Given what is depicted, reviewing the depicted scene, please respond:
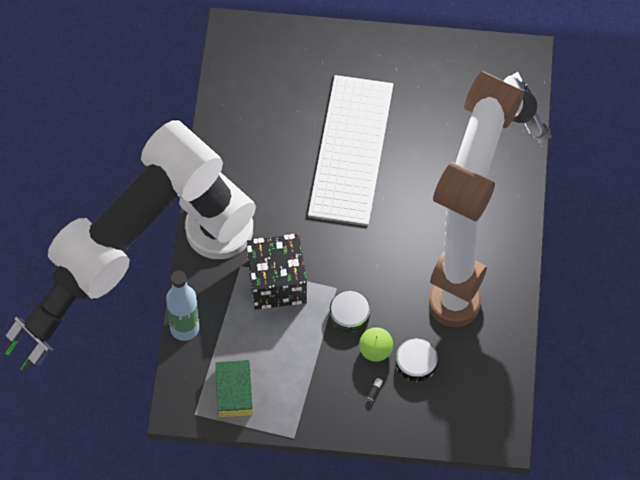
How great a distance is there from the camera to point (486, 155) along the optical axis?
12.919 ft

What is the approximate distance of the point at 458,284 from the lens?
166.59 inches

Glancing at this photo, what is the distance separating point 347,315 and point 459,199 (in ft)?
1.831

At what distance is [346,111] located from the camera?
4.593 m

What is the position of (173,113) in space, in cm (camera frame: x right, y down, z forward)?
(-37.4, -32.3, 534.8)

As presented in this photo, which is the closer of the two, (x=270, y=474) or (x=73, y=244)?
(x=73, y=244)

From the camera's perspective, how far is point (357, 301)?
4.353 m

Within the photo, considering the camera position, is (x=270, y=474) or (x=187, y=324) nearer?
(x=187, y=324)

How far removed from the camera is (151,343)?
5.043 meters

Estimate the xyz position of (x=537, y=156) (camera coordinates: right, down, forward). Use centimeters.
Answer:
(47.4, -18.2, 456.1)

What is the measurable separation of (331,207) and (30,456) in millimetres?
1002

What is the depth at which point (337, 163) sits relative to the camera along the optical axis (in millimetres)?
4531

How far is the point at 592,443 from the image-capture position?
492.8 centimetres

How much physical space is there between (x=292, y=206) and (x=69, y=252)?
0.624 m

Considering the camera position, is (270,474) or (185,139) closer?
(185,139)

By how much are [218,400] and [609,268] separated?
131.0cm

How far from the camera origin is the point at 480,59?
4.678 m
